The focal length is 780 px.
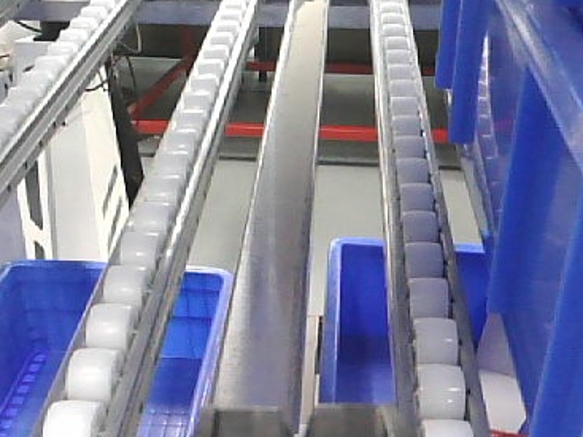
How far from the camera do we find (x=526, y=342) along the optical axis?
1.138 ft

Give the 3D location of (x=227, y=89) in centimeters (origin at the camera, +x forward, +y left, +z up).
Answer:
(71.3, 5.7, 11.6)

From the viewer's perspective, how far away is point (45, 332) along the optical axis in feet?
4.087

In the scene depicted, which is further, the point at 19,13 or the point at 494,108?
the point at 19,13

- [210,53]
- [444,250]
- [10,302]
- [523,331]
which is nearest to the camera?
[523,331]

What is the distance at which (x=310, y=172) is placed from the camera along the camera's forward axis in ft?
1.808

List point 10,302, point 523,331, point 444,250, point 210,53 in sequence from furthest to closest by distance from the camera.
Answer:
point 10,302, point 210,53, point 444,250, point 523,331

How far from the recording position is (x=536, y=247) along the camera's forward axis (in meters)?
0.341

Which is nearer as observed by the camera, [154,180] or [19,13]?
[154,180]

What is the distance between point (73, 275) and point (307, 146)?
709mm

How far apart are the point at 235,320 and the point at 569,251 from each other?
188mm

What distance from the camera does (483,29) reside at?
49.9 centimetres

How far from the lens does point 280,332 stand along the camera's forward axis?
15.16 inches

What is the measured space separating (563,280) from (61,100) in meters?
0.550

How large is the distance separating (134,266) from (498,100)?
23.2 centimetres

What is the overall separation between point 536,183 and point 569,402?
98 millimetres

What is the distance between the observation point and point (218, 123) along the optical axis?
659 mm

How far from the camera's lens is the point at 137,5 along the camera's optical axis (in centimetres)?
95.6

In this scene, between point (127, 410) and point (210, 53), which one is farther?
point (210, 53)

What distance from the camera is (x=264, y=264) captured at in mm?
441

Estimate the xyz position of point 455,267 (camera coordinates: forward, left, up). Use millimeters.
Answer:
(475, -98, -30)

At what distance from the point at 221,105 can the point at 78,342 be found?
322 mm

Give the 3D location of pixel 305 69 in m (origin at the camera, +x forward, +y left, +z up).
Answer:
(0.710, -0.013, 0.133)
